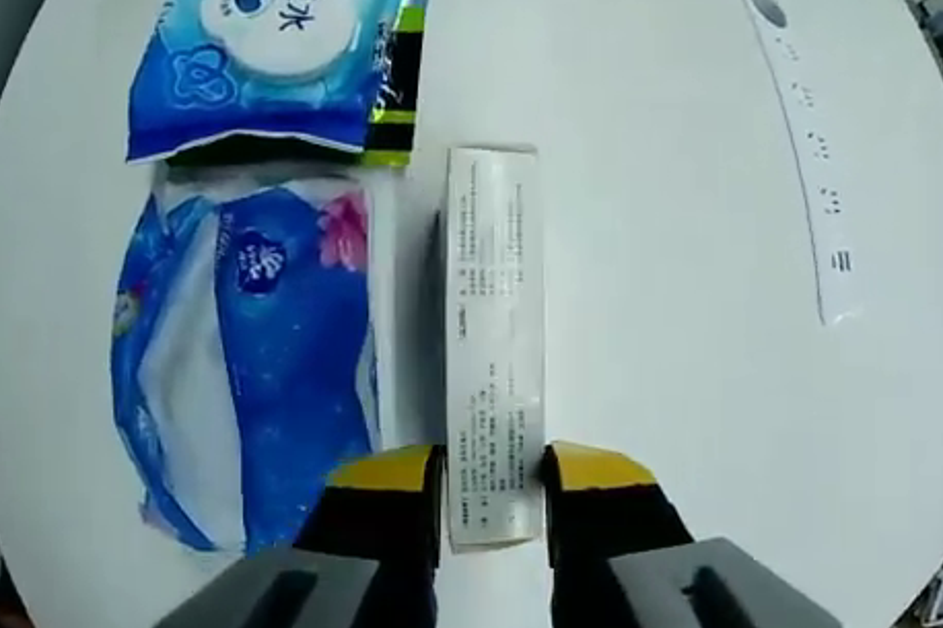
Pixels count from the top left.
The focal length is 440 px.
Input: Please determine how far apart the blue wipes pack seen at (274, 17) and the blue soft tissue pack seen at (254, 367) are. A rough figure will do.
Output: 134 millimeters
Input: Could you estimate how far the blue soft tissue pack seen at (254, 367) is from the camera? A rough figure will do.
Output: 102 millimeters
Input: Which is further off, the slim white printed carton or the blue wipes pack seen at (274, 17)?
Output: The blue wipes pack
Input: Tell me the width of the slim white printed carton in the real world. A rough figure will do.
Output: 27 millimeters
